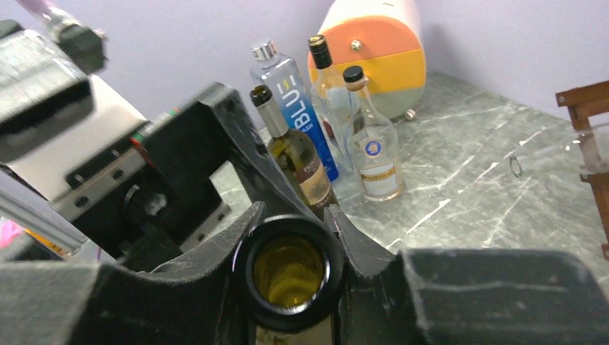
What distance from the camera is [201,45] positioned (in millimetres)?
702

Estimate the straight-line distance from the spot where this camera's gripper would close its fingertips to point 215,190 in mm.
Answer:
96

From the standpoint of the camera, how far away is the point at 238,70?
30.46 inches

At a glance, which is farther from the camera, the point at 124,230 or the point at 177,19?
the point at 177,19

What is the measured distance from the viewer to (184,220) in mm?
210

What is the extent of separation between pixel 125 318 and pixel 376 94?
2.159 feet

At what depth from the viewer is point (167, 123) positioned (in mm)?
168

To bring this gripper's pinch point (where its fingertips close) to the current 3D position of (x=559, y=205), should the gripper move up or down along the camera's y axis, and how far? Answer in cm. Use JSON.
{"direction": "down", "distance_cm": 3.3}

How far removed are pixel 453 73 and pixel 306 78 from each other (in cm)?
38.0

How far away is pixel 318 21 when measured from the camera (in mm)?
810

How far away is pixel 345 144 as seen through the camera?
519mm

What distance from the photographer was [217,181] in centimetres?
78.2

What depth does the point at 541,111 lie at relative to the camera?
0.599 m

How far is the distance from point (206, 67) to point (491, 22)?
0.612 metres

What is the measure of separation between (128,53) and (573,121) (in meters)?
0.782

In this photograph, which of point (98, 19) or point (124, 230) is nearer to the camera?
point (124, 230)

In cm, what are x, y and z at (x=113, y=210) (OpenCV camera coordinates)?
(-10.7, 2.1, 16.9)

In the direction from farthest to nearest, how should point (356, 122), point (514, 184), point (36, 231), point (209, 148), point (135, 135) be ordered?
point (36, 231) → point (514, 184) → point (356, 122) → point (209, 148) → point (135, 135)

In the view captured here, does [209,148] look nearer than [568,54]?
Yes

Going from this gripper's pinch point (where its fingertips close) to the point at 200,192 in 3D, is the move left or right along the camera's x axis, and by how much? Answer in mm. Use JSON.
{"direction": "left", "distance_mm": 67}

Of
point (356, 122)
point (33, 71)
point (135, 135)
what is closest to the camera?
point (33, 71)

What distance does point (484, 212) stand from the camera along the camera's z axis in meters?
0.502

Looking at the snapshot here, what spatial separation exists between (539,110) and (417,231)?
357 mm

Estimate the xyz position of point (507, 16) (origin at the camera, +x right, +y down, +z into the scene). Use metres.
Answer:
(0.362, -0.284, 0.565)

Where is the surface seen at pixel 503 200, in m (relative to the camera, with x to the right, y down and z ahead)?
(0.317, 0.047, 0.505)

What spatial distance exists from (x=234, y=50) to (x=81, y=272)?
0.786 m

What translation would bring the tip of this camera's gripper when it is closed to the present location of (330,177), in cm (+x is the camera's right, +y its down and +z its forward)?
(4.8, -0.5, 49.8)
